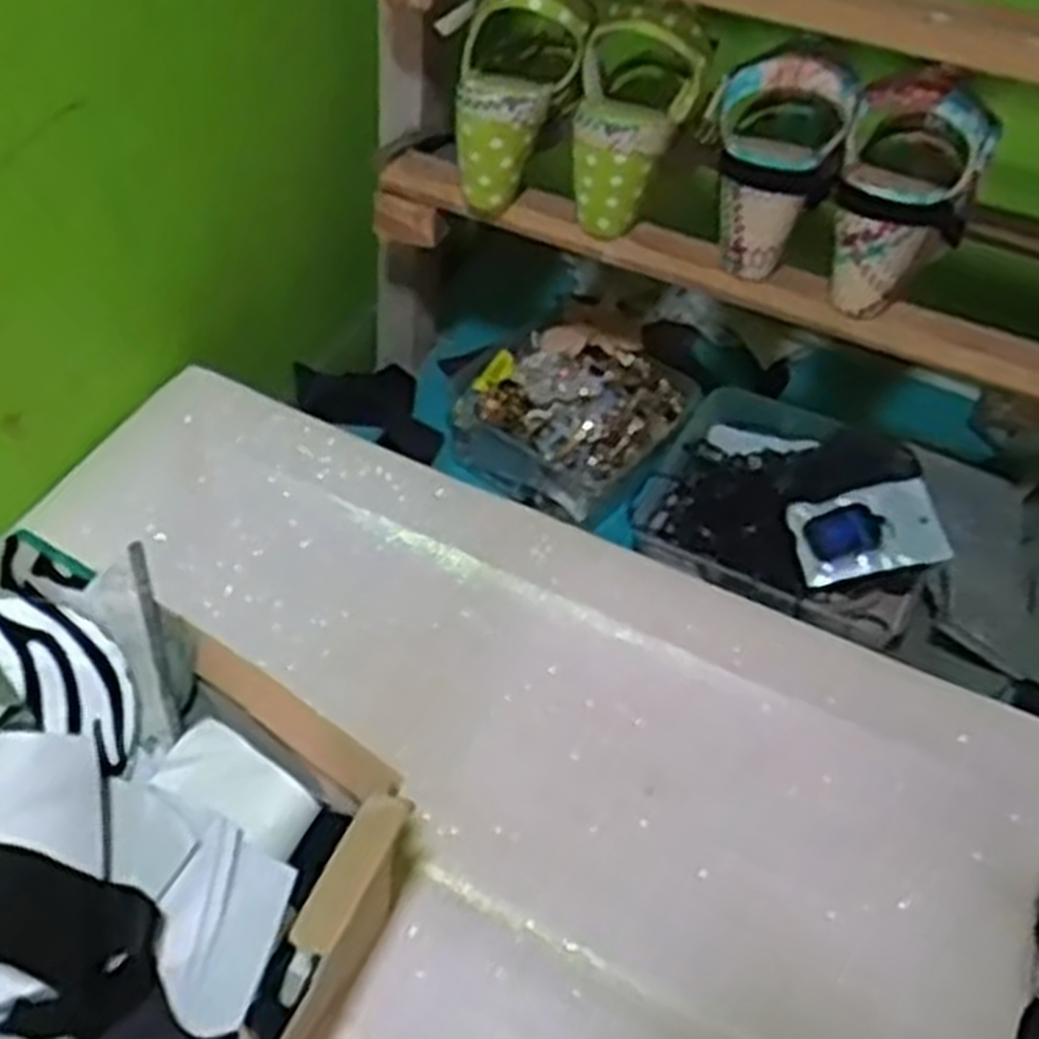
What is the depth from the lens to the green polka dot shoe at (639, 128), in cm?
78.5
